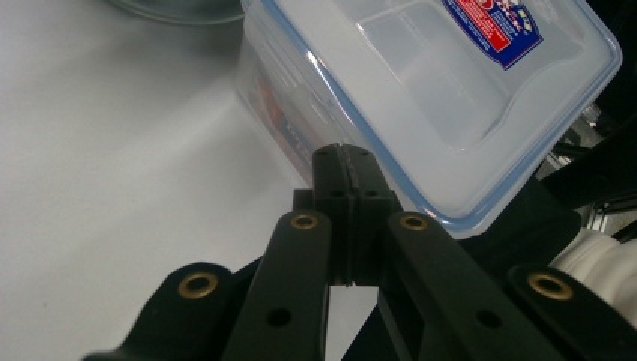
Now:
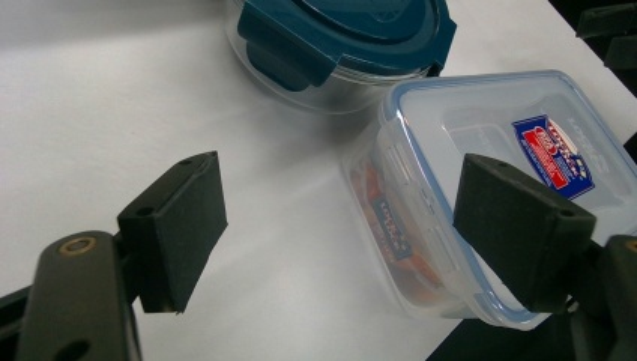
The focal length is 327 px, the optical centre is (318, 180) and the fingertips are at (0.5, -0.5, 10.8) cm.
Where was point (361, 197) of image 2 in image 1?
[267, 123]
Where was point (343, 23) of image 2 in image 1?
out of view
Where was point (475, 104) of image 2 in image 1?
out of view
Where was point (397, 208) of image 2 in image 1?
[298, 125]
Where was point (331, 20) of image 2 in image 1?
out of view
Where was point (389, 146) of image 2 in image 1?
[262, 43]
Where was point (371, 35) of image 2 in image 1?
out of view
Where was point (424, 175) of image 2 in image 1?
[317, 73]
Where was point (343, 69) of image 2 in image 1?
out of view
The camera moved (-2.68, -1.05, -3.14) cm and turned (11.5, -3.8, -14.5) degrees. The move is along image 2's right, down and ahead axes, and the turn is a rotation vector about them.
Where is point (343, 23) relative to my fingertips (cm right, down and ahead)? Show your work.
In image 1: out of view, so can't triangulate
Depth ≈ 16.4 cm
Right of the camera = (x − centre x) × depth / focal length = (343 − 318) × 16.4 / 327 = 1.3 cm
Down from the camera = (y − centre y) × depth / focal length = (23 − 180) × 16.4 / 327 = -7.9 cm
Offset = (right, down, depth) − fingertips = (1.3, -7.9, 16.4) − (0.5, -0.5, 10.8) = (0.8, -7.4, 5.6) cm
Between the fingers? no
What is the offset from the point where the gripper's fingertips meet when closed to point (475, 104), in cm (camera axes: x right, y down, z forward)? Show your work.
In image 1: out of view, so can't triangulate
Depth ≈ 18.4 cm
Right of the camera = (x − centre x) × depth / focal length = (475 − 318) × 18.4 / 327 = 8.8 cm
Down from the camera = (y − centre y) × depth / focal length = (104 − 180) × 18.4 / 327 = -4.3 cm
Offset = (right, down, depth) − fingertips = (8.8, -4.3, 18.4) − (0.5, -0.5, 10.8) = (8.3, -3.8, 7.6) cm
Between the fingers? no
